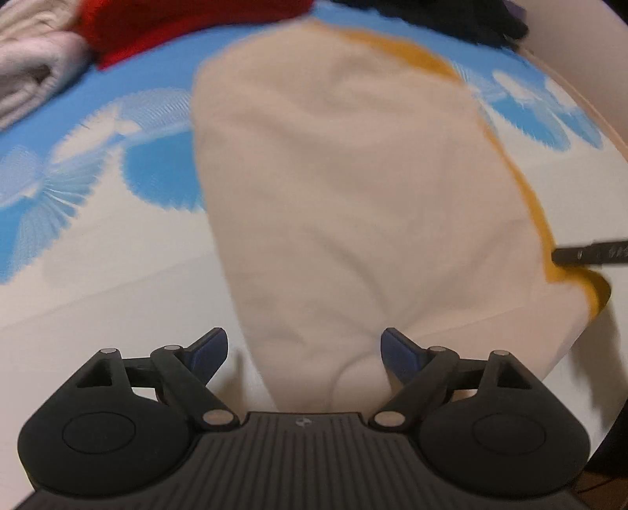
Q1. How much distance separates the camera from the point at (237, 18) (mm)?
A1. 514 millimeters

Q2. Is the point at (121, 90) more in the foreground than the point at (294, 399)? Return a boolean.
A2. false

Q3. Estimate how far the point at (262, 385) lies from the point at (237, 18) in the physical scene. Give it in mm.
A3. 772 millimeters

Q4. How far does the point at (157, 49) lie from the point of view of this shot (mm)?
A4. 491 millimeters

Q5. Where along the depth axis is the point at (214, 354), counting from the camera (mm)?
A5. 119 millimeters

